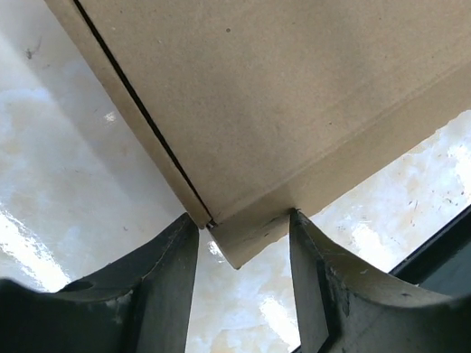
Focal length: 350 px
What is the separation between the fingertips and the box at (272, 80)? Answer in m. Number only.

0.062

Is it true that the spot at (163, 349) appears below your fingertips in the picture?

yes

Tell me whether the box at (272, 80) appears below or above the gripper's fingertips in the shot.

above

